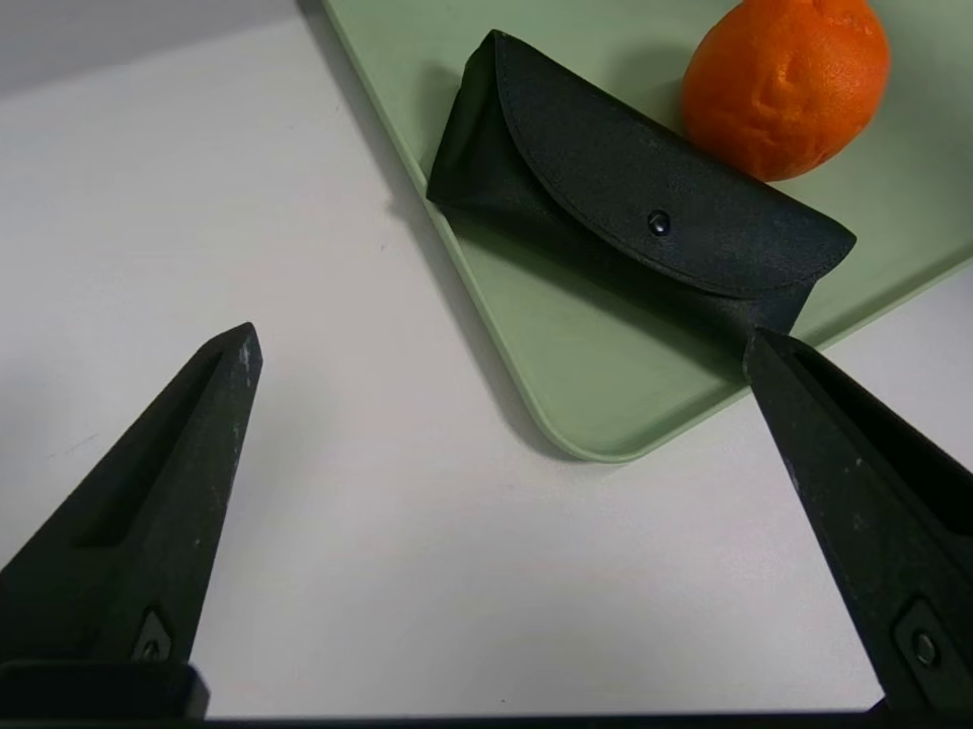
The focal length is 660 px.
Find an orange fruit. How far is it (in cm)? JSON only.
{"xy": [786, 74], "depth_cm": 24.1}
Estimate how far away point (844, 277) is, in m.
0.309
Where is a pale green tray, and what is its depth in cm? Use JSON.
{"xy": [970, 160], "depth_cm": 34.7}
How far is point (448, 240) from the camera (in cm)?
25.4
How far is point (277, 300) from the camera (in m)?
0.246
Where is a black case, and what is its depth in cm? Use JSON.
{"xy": [560, 168], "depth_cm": 23.7}
